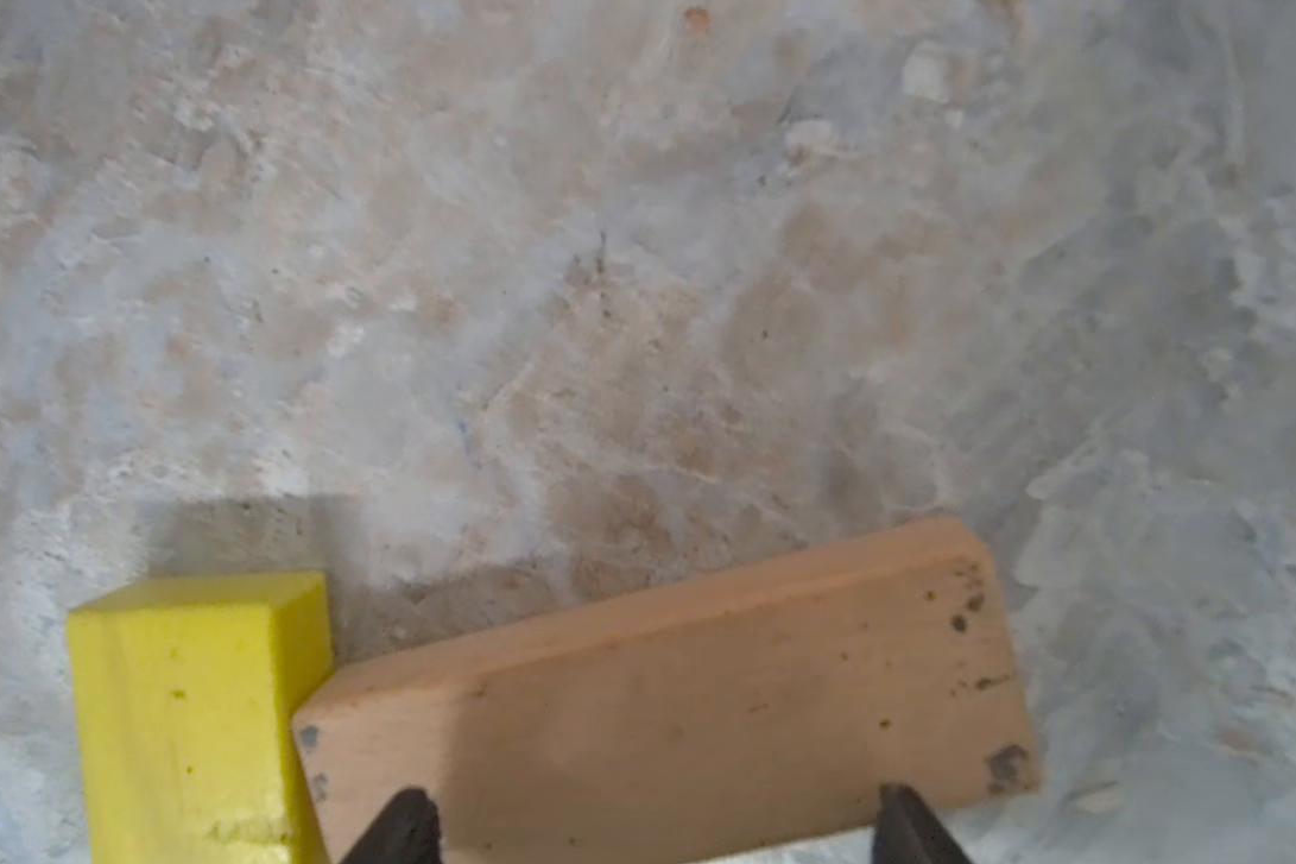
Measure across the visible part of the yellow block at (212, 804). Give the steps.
True size ≈ 3.0 cm
Edges: (90, 814), (308, 797)
Size in the image = √((308 − 90)² + (814 − 797)²) = 219 px
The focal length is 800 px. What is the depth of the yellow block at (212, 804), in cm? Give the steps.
Distance = focal length × true size / size in the image = 800 × 3.0 / 219 = 11.0 cm
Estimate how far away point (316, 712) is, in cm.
10.4
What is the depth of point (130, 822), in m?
0.108
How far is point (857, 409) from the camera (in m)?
0.110
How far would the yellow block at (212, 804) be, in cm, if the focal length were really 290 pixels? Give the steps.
Distance = focal length × true size / size in the image = 290 × 3.0 / 219 = 4.0 cm
